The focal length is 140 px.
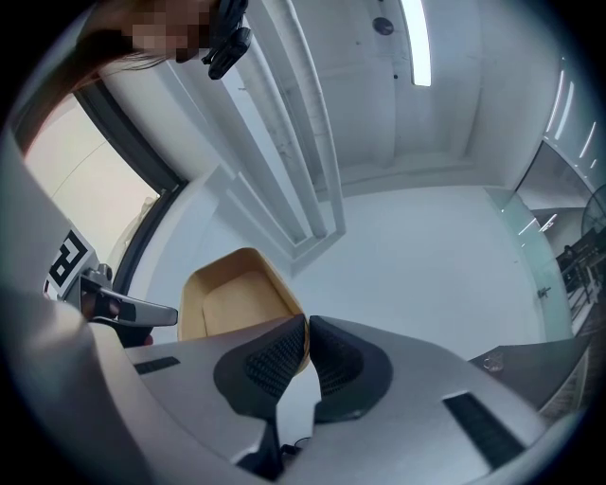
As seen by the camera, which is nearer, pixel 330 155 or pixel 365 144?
pixel 330 155

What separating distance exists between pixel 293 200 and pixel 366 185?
1.336 meters

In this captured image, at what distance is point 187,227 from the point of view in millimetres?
426

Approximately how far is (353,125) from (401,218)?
1.596 metres

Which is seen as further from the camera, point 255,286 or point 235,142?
point 235,142

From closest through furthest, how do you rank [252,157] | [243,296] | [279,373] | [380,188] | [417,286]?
1. [279,373]
2. [243,296]
3. [252,157]
4. [417,286]
5. [380,188]

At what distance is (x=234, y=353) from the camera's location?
0.053 m

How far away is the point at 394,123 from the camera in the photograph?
1581 millimetres

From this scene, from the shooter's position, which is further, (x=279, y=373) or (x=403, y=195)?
(x=403, y=195)

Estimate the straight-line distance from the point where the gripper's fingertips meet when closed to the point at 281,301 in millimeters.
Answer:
51

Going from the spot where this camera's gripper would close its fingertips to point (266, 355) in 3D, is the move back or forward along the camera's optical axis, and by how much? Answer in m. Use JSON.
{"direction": "back", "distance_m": 0.044}

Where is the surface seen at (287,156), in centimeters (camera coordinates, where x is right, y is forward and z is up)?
(-10.6, 79.9, 52.6)

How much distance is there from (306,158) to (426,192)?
186.8cm

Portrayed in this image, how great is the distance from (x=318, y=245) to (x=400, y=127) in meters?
2.338

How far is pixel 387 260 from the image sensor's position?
1168mm

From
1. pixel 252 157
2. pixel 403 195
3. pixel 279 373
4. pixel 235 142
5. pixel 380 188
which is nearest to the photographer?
pixel 279 373

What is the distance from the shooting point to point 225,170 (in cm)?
63.1

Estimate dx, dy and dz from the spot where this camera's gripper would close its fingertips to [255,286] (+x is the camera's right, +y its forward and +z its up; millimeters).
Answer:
(-55, 63, -3)

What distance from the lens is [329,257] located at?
1.385 m

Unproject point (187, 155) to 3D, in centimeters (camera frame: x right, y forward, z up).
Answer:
(-59.0, 53.7, 43.7)

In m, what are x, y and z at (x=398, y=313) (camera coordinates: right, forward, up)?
(0.722, 0.923, -0.548)

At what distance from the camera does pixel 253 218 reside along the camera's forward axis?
0.934 m

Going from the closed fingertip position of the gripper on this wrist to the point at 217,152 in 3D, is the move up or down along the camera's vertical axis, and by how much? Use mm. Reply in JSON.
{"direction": "up", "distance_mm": 488}

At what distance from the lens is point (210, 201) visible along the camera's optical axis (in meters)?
0.539

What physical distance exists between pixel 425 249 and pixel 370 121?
196.0 centimetres

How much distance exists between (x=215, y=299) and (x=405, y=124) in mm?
2972

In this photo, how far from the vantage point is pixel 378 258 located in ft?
3.976
